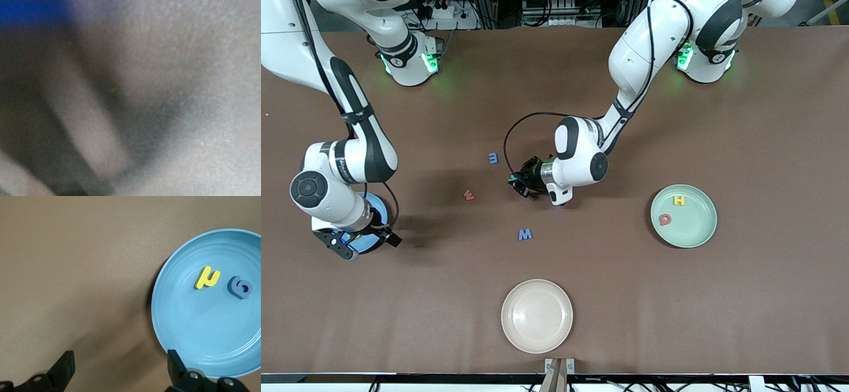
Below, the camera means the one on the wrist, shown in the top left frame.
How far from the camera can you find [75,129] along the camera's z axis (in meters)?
0.093

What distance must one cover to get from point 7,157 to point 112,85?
0.047 meters

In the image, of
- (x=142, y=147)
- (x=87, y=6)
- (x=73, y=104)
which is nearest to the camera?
(x=87, y=6)

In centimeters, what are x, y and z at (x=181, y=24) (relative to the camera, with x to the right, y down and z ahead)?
(1.0, -1.5, 7.0)

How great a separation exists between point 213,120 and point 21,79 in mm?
55

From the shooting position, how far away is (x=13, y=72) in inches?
2.91

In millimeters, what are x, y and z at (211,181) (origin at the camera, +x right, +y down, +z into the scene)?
(31, 33, 130)

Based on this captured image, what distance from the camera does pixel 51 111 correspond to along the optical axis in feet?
0.283

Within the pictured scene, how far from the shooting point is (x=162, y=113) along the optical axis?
0.304 ft

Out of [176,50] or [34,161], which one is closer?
[176,50]

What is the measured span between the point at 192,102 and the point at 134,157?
3.0 centimetres

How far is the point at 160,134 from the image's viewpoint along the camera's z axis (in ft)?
0.330

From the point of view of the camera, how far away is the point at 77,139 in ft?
0.321

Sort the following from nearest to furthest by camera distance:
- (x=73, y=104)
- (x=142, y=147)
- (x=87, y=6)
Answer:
(x=87, y=6)
(x=73, y=104)
(x=142, y=147)

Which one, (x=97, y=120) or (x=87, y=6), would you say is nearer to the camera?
(x=87, y=6)

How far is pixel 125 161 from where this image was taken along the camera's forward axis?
0.111 meters

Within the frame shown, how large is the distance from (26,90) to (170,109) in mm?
39

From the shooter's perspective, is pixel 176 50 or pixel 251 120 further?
pixel 251 120

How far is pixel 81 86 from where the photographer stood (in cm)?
8.0

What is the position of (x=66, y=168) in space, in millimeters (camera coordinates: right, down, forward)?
(-22, 24, 110)

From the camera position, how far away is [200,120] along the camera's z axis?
97mm
